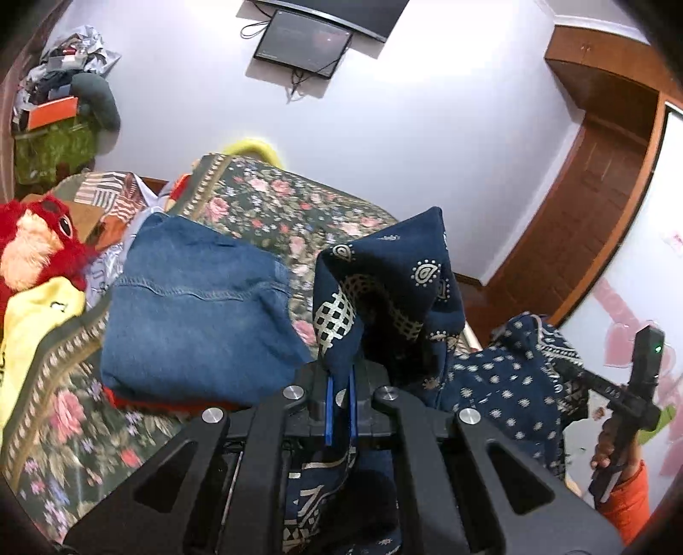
[request] is the spot at <357, 333> more distant from the lens than the spot at <331, 127>
Reply YES or NO.
[reply] NO
[request] Check: the spot at <313, 153> nearer than 28 in to camera? Reply YES or NO.
[reply] NO
[request] depth of the spot at <424, 373>
Answer in inches. Answer in a sentence.
[reply] The distance between the lens and the spot at <424, 373> is 4.5 in.
[request] Work out how far the spot at <275, 110> is from the camera's viewpoint. Answer in inches. Answer in a sentence.
[reply] Looking through the camera, the spot at <275, 110> is about 42.9 in away.
